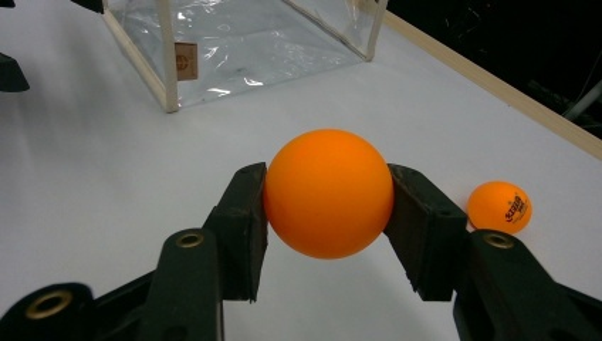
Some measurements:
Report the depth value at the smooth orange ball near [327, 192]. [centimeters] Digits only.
8
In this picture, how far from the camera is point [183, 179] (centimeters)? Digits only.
22
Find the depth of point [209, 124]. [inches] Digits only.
10
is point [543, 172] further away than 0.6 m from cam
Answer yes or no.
no
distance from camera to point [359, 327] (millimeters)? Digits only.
176
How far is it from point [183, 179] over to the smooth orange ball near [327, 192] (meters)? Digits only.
0.17
